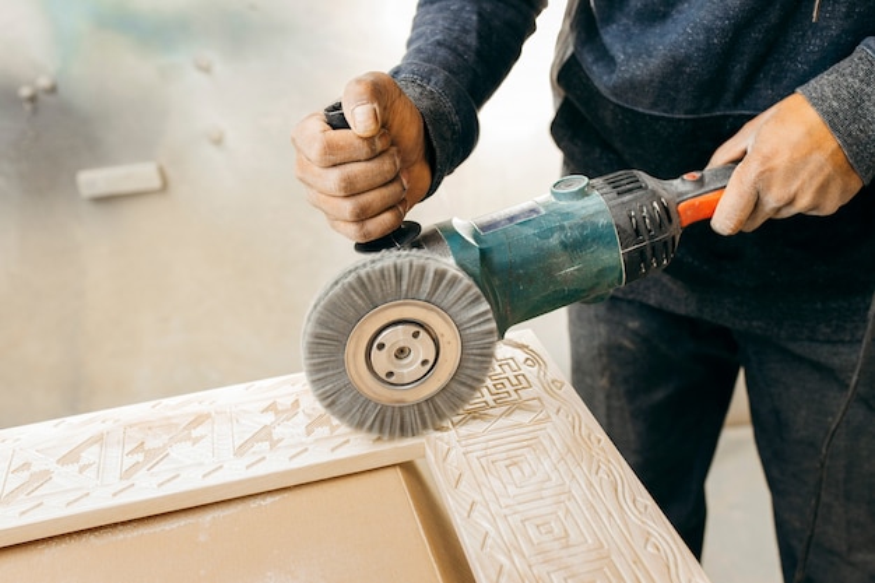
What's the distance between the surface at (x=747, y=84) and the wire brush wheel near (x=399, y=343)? 312 mm
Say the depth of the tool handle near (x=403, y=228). 806 mm
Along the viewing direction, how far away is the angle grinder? 792 mm
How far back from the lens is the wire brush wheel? 785 mm
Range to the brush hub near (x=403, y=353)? 792 mm
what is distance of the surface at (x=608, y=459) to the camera 819 mm
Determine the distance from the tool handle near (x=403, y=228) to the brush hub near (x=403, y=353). 84 mm
